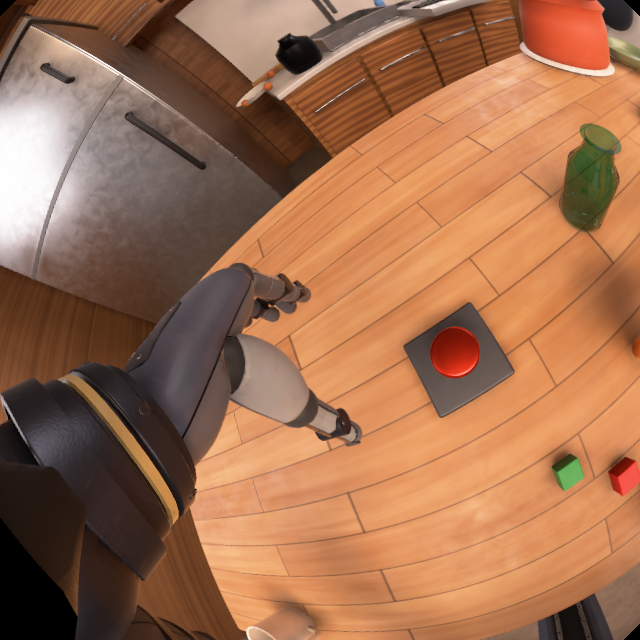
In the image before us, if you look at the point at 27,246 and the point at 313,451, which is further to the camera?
the point at 27,246

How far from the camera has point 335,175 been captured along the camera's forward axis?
0.529m

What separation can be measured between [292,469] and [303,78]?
1.678 m

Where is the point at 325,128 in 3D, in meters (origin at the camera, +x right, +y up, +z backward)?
(0.033, 1.161, -1.324)

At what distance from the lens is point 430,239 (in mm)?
370

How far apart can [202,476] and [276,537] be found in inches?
9.49

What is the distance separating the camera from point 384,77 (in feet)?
3.593

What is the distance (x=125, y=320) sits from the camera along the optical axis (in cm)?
220.5

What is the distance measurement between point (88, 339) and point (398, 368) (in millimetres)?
2578

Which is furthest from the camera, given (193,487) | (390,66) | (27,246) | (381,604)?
(390,66)

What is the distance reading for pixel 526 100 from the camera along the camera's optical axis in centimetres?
30.4

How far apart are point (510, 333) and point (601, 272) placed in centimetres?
17.3

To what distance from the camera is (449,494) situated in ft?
0.838

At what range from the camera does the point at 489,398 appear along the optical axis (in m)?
0.268

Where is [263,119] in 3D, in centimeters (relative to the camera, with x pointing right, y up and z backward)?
(-49.2, 174.6, -182.3)

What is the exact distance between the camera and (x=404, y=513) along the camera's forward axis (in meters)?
0.276

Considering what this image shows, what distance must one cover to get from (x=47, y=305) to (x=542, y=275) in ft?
9.659

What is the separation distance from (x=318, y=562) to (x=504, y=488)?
0.308 m

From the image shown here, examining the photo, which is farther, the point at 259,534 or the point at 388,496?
the point at 259,534

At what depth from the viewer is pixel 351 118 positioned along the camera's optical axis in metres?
1.305

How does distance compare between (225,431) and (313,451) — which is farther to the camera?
(225,431)

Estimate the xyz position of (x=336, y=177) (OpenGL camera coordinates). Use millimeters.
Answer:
(36, 312, -525)

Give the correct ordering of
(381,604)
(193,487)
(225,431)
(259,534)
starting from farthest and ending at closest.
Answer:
1. (225,431)
2. (259,534)
3. (381,604)
4. (193,487)
